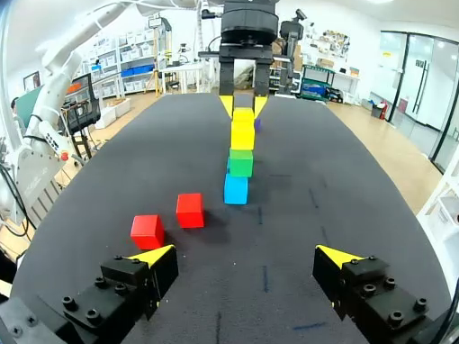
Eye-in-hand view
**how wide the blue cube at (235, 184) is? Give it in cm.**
3.0 cm

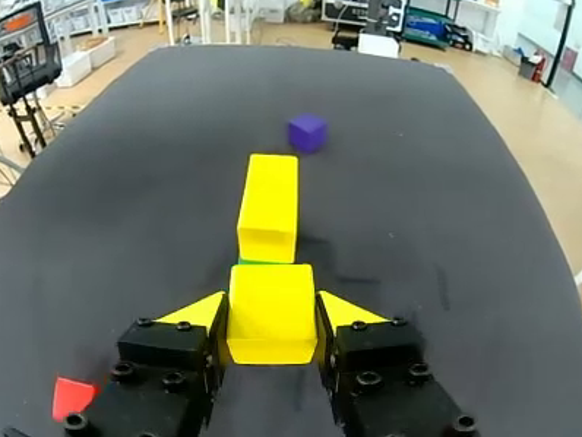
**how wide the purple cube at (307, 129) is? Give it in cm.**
4.3 cm

